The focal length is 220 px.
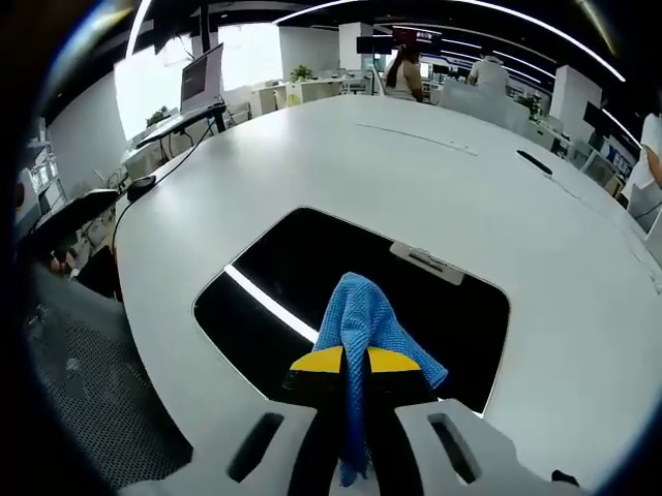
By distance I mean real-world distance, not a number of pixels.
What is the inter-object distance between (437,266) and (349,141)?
1.076 ft

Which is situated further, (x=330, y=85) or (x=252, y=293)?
(x=330, y=85)

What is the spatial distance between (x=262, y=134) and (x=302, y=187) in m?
0.345

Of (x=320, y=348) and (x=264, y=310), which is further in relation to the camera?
(x=264, y=310)

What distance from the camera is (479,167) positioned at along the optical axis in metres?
0.322

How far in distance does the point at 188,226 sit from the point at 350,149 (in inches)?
11.44

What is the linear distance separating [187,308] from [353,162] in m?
0.292

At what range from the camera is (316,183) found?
0.907 ft

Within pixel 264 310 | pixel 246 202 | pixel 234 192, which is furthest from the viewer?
pixel 234 192

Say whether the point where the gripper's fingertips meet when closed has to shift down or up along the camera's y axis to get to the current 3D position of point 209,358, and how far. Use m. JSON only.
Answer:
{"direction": "down", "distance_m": 0.025}

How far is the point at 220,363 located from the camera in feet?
0.408

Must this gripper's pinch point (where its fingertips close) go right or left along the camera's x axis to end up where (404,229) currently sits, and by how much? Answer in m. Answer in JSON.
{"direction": "right", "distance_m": 0.050}

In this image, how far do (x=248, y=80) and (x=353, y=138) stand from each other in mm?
5214

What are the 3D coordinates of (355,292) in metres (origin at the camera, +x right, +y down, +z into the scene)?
(0.008, 0.026, 0.135)

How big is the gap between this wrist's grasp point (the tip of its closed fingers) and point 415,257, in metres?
0.087

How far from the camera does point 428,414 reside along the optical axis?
0.050 m

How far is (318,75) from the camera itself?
370.0 centimetres

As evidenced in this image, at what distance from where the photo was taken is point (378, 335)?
118 mm

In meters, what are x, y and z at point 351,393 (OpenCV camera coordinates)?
(0.004, 0.065, 0.084)

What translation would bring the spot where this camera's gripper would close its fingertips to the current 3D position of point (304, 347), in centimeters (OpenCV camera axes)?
(-3.6, 0.8, 0.3)

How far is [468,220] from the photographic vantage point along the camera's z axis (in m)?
0.217

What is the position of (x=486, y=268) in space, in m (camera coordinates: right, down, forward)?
(0.133, 0.016, 0.171)

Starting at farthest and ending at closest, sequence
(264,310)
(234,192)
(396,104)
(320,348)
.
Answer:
(396,104) > (234,192) > (264,310) > (320,348)

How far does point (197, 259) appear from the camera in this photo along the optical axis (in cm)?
19.3

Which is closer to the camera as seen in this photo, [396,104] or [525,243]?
[525,243]

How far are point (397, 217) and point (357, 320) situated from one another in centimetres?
13.7

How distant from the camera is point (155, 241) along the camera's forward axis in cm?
22.1
